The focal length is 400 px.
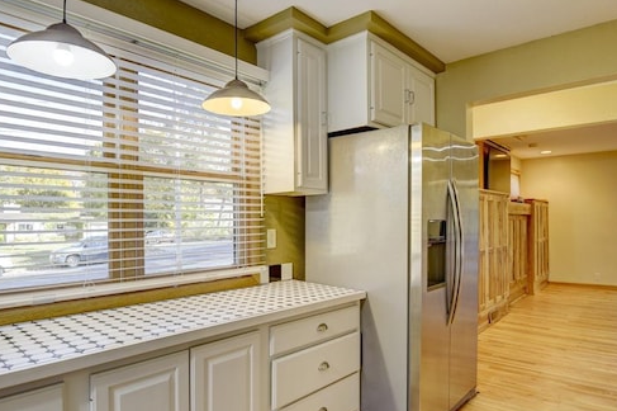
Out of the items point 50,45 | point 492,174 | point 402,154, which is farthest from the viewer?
point 492,174

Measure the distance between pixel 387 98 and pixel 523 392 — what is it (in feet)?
7.90

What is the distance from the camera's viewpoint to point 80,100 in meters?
1.91

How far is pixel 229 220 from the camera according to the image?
2.47 metres

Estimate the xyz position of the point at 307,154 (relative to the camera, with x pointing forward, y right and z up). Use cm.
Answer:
(257, -1, 32)

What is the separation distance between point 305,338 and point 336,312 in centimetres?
28

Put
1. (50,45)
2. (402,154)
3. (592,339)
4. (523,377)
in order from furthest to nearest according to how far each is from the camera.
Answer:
(592,339), (523,377), (402,154), (50,45)

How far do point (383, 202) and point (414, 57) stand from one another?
4.14 ft

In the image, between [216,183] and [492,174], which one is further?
[492,174]

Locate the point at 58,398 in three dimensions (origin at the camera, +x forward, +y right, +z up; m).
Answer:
(1.25, -0.80, -0.62)

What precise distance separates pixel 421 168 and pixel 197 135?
1.29 meters

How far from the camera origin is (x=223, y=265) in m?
2.49

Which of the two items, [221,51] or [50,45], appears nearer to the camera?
[50,45]

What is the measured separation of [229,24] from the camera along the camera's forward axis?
102 inches

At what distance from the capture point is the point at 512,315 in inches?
214

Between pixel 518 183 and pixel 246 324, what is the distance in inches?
313

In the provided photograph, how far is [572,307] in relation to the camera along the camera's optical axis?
5844 mm

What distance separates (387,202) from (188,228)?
3.82ft

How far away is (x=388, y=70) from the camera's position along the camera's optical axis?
8.96 feet

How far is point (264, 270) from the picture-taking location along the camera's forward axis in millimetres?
2658

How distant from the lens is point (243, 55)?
2.66 m

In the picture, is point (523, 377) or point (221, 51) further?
point (523, 377)

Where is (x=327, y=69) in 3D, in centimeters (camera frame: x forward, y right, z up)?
(275, 13, 90)
